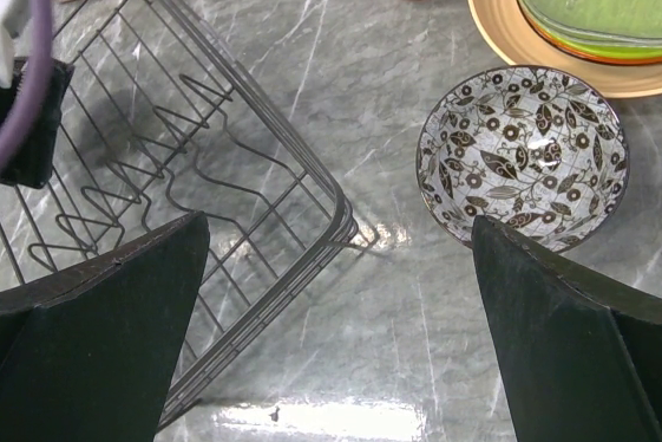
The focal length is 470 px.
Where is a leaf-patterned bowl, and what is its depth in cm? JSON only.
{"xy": [524, 147], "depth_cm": 31.4}
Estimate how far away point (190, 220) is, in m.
0.137
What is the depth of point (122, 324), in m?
0.097
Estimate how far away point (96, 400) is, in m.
0.088
